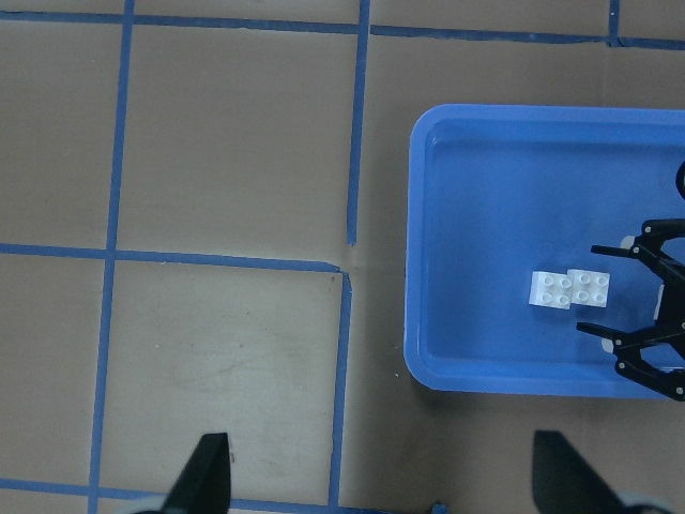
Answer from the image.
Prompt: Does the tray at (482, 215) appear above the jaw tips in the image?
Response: Yes

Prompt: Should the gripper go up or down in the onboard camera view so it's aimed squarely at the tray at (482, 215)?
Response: up

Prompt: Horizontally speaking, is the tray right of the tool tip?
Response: Yes

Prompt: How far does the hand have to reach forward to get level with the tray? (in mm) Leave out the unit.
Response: 339

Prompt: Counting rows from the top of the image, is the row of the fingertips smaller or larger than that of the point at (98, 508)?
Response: Smaller

